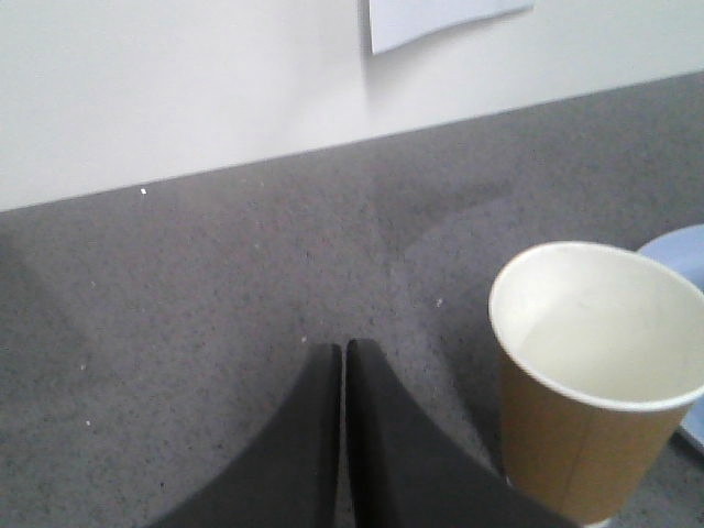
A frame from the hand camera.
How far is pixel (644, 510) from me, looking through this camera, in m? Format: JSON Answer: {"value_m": 0.287}
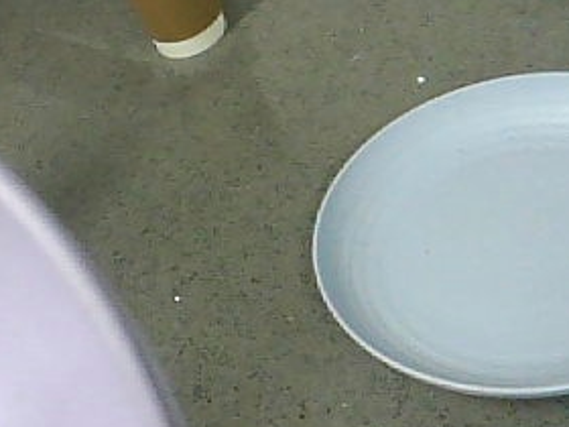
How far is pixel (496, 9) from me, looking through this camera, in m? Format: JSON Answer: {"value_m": 0.725}
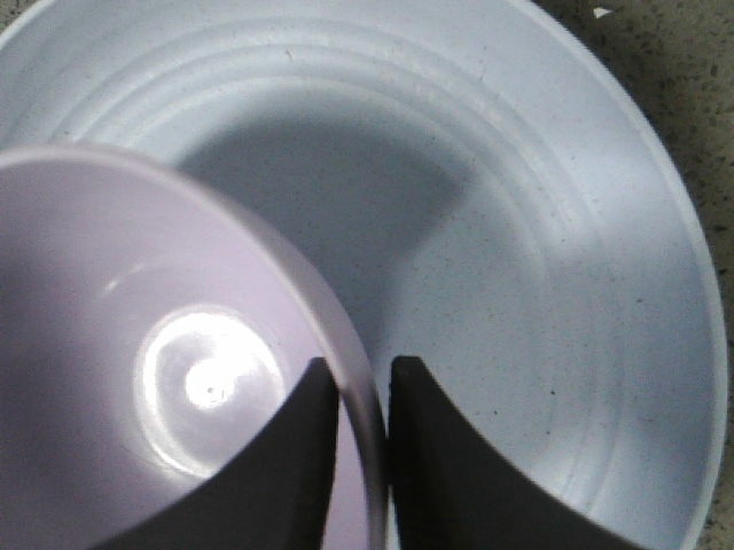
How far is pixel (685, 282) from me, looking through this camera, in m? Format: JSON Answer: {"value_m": 0.139}
